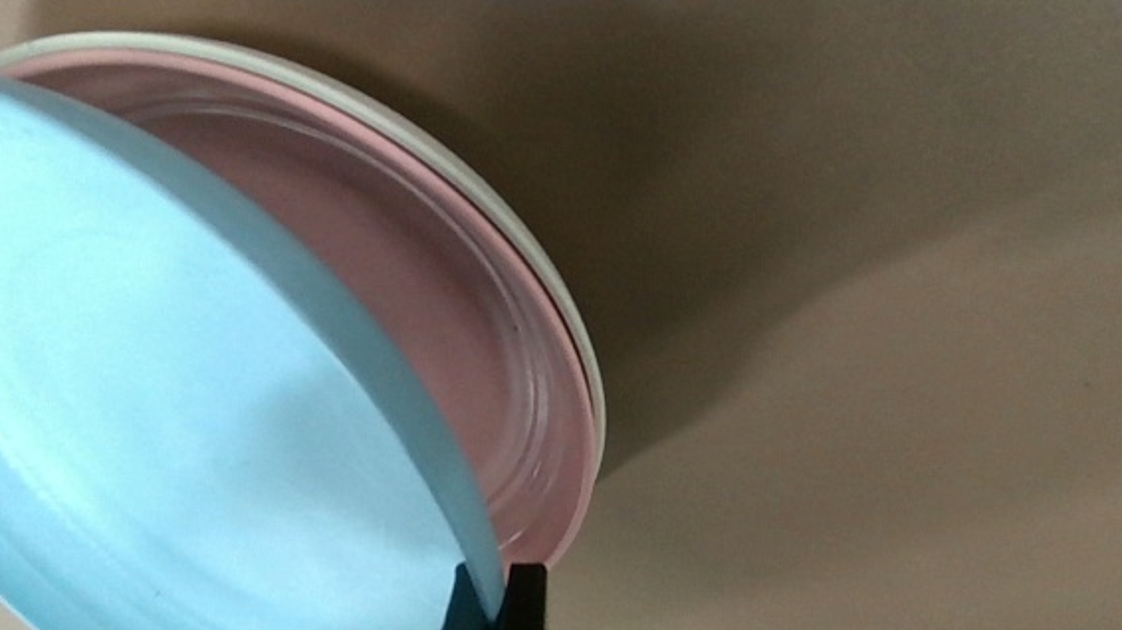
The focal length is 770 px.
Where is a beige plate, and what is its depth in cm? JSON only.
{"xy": [326, 86], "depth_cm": 16.2}
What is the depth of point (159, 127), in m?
0.180
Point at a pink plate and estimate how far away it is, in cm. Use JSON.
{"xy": [452, 339], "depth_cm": 20.1}
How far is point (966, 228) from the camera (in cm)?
17.6
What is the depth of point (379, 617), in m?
0.185
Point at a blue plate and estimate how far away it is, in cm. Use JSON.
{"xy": [135, 478], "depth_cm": 19.2}
